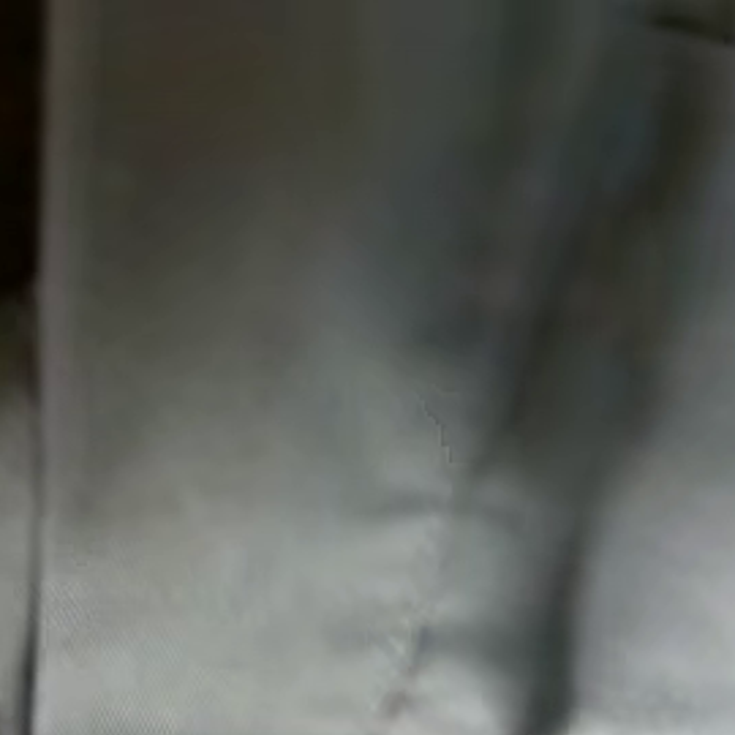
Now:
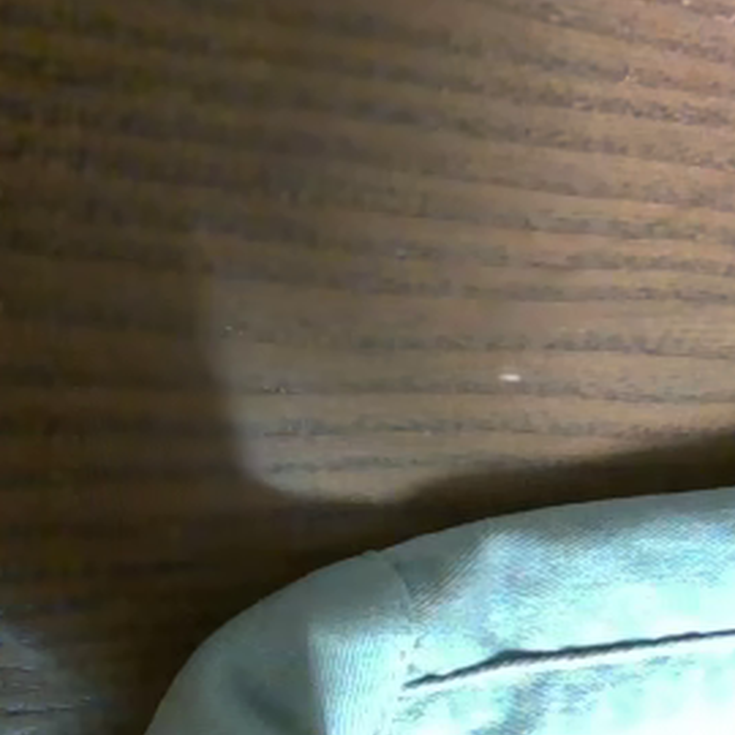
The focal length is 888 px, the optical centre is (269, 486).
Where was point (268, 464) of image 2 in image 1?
out of view
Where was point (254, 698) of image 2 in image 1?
moved
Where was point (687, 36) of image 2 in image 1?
out of view
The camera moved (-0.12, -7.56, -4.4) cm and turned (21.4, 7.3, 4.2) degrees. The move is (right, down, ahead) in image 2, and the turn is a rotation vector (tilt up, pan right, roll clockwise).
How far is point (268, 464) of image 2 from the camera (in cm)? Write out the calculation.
In image 1: out of view, so can't triangulate
Estimated depth: about 8.6 cm
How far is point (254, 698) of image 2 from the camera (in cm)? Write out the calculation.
In image 1: it moved, so can't triangulate
Estimated depth: about 9.0 cm
